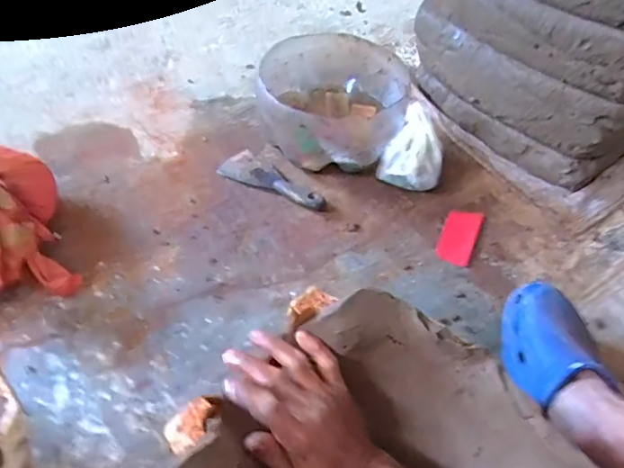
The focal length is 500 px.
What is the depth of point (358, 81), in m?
0.775
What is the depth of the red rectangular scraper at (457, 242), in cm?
75.2
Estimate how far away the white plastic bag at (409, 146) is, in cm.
81.3
